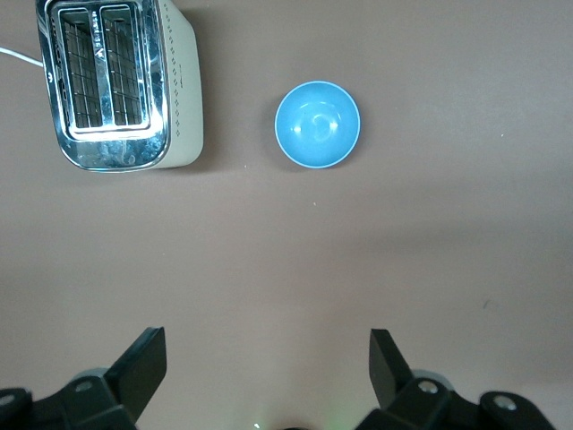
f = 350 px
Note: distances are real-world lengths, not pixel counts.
How much distance lies between the spot at (353,137) and the spot at (325,172), point to point? A rough figure will do. Tell me briefly.
Somewhere around 84 millimetres.
The spot at (329,166) and the spot at (105,141): which is further from the camera? Answer in a sentence.
The spot at (329,166) is further.
Depth of the spot at (325,172) from the viewer? A rough figure will do. Tell me briefly.
Around 619 millimetres.
The spot at (463,313) and the spot at (353,137): which of them is farther from the lens? Answer in a sentence.
That's the spot at (463,313).
From the camera, how far is the spot at (14,219)? A rough figure will do. Answer in a sentence.
It's roughly 655 millimetres from the lens.
i need the depth for the spot at (132,316)
A rough figure will do. Tell me briefly.
680 millimetres or so.
distance from the spot at (132,316) to the spot at (329,166)? A rough figure will do. Tell me briefly.
Roughly 480 millimetres in a straight line.
